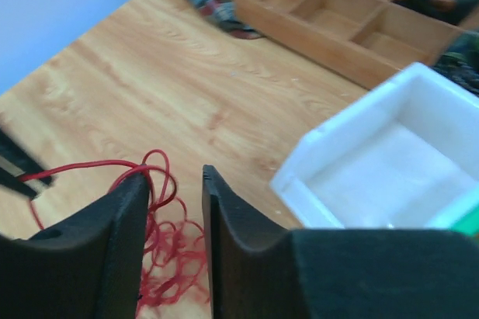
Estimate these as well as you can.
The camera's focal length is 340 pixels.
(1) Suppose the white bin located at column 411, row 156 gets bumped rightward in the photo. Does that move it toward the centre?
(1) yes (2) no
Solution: 2
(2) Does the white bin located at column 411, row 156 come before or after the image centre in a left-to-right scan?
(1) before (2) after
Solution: 2
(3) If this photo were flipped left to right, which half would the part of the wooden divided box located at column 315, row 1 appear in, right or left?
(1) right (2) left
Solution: 2
